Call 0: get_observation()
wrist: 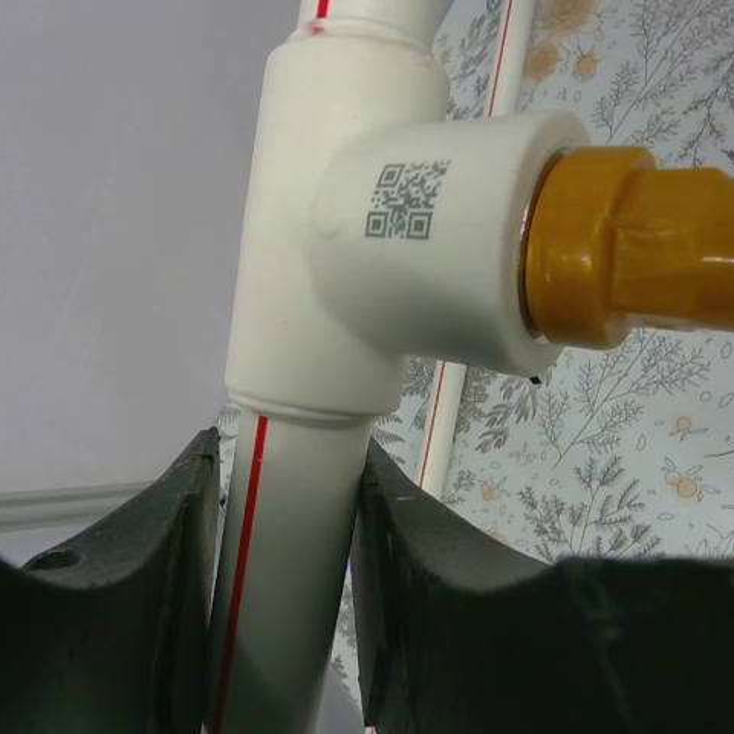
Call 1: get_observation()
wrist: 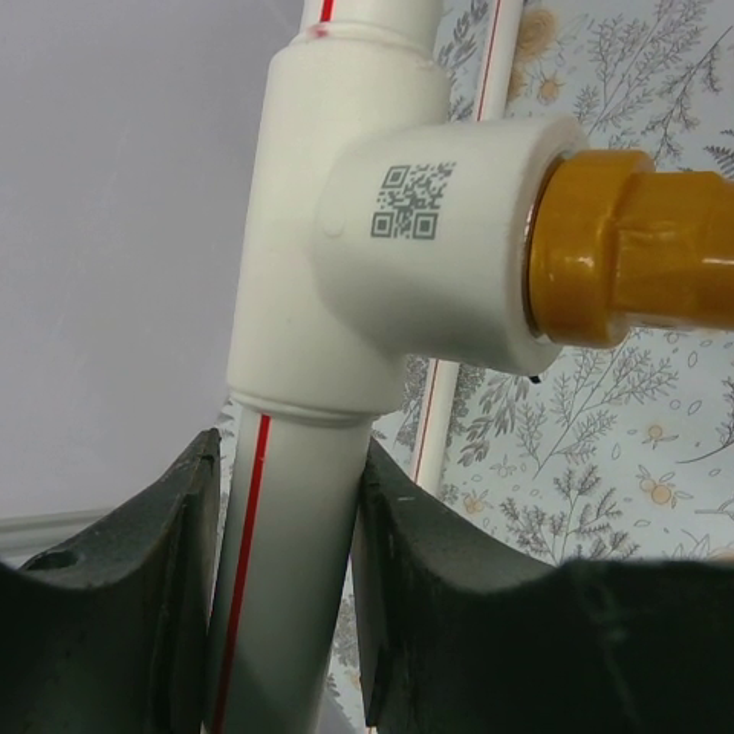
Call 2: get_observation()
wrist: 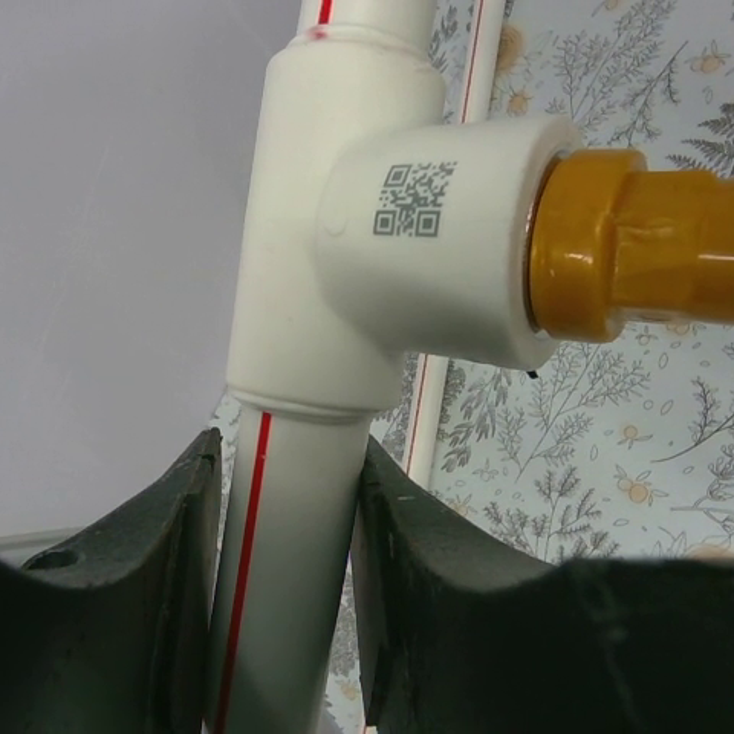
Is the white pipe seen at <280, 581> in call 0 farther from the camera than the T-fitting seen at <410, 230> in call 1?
yes
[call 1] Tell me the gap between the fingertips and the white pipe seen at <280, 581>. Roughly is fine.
roughly 42 mm
